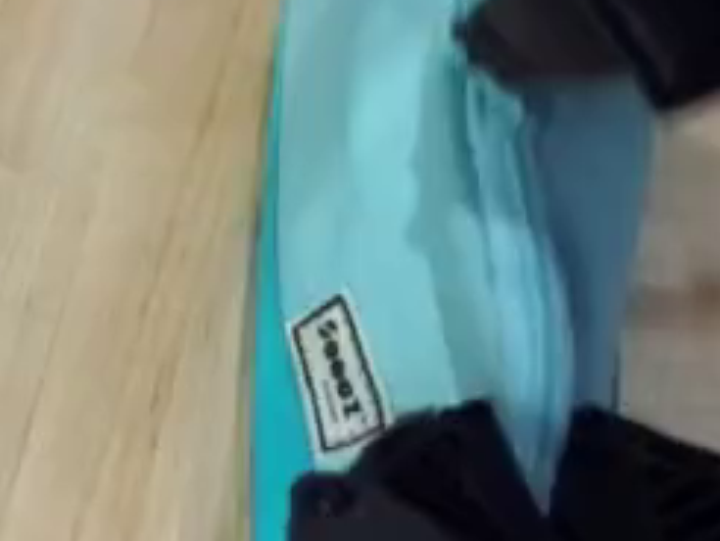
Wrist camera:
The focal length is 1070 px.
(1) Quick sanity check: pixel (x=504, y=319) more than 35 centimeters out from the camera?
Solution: No.
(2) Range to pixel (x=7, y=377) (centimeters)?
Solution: 28.2 centimeters.
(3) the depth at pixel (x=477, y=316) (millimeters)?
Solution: 185 millimeters.
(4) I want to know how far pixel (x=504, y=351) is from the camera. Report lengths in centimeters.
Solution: 18.1 centimeters.
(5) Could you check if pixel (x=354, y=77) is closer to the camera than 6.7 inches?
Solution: No.
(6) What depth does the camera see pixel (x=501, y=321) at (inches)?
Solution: 7.2 inches.
